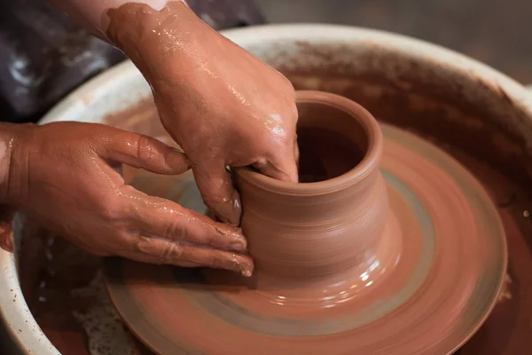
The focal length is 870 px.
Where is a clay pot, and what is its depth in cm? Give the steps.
Location: (321, 194)
Edges: (285, 276), (356, 104)
Size in the image = sqrt((356 - 285)^2 + (276 - 104)^2) = 186 px
Real size ≈ 13.0 cm
Depth = focal length * real size / size in the image = 870 * 13.0 / 186 = 60.8 cm
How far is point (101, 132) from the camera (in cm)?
60.4
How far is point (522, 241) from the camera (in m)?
0.73
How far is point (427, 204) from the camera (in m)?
0.69
